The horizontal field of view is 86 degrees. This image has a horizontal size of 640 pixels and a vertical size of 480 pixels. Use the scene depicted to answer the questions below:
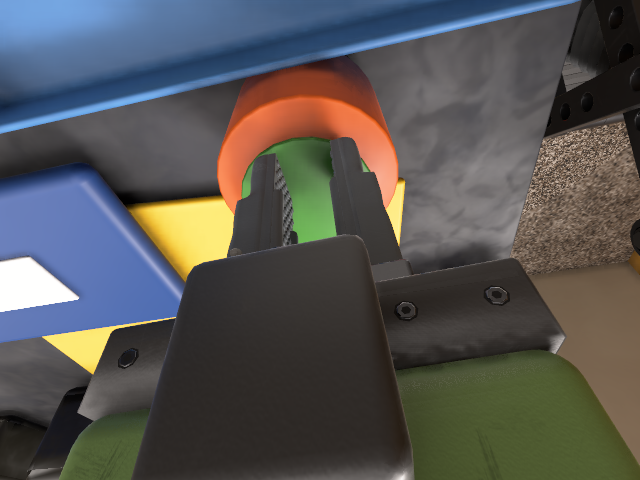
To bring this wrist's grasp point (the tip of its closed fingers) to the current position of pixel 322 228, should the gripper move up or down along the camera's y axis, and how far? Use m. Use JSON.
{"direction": "down", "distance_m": 0.024}

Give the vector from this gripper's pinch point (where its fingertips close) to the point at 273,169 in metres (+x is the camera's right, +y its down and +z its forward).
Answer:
(-0.014, 0.002, -0.018)

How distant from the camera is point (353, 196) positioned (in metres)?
0.113

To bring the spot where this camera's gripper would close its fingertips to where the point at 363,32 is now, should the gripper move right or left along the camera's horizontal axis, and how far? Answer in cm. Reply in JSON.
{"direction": "right", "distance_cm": 2.7}

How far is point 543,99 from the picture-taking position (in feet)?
0.768

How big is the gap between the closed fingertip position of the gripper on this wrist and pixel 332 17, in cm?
9.9

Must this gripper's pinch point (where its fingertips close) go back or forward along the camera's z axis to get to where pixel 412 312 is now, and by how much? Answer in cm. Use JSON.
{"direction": "back", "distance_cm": 8.7}

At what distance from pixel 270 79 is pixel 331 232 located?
8.4 centimetres

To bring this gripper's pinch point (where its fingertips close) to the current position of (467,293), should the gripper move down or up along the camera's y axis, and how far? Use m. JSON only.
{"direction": "down", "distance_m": 0.041}

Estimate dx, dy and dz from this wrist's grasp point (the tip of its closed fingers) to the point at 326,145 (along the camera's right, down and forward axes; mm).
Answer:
(8, -12, -3)

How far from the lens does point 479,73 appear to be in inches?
8.69

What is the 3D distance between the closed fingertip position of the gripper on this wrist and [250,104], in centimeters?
4.4

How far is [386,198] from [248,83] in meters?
0.101

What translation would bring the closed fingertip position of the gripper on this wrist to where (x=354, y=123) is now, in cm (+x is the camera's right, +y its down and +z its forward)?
(2.0, -2.3, 0.1)

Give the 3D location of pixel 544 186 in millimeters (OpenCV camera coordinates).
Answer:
(804, -192, 1220)

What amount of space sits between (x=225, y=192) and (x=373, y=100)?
0.307 feet

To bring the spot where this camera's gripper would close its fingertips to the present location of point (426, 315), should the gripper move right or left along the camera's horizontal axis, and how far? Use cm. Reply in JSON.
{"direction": "right", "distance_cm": 2.6}

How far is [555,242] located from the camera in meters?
1.429

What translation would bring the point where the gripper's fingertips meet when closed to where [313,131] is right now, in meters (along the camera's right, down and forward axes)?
(0.002, -0.019, 0.000)

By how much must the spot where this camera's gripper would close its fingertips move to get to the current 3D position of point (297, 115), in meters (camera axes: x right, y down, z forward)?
(-0.005, -0.025, -0.003)
